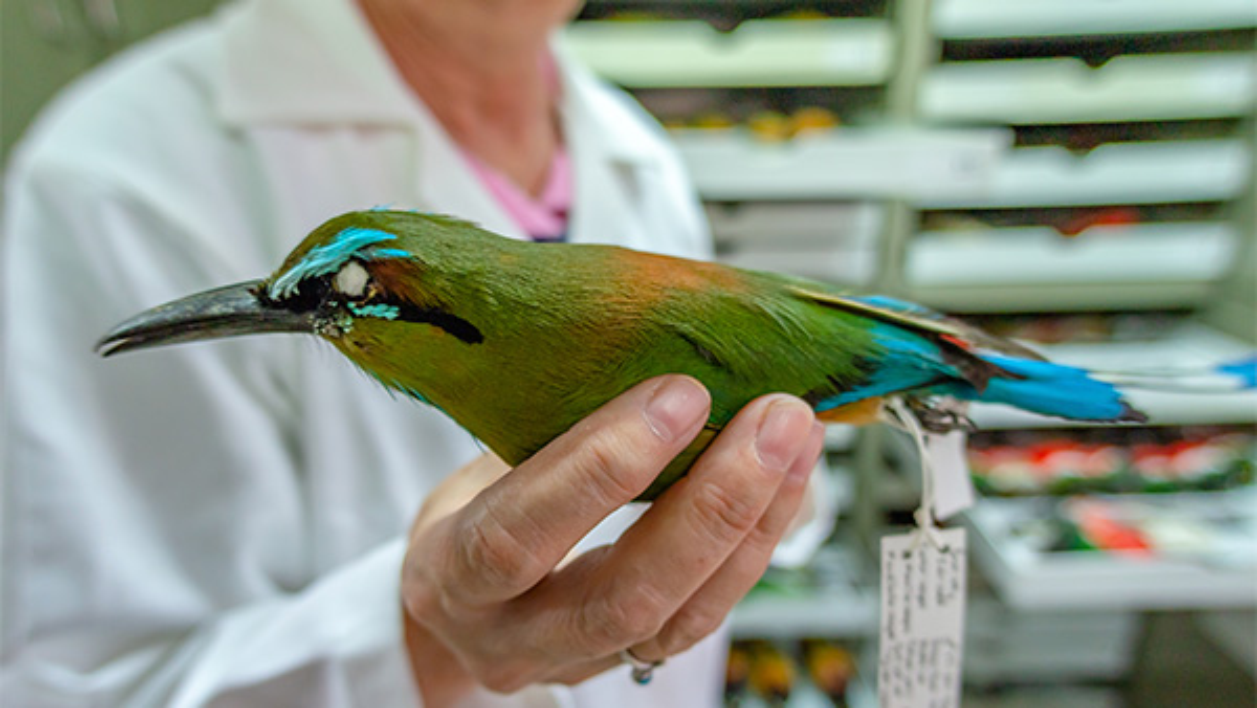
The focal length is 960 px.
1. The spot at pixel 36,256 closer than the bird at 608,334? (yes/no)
no
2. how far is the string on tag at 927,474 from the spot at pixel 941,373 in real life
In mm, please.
about 25 millimeters
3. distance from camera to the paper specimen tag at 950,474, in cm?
about 22.9 centimeters
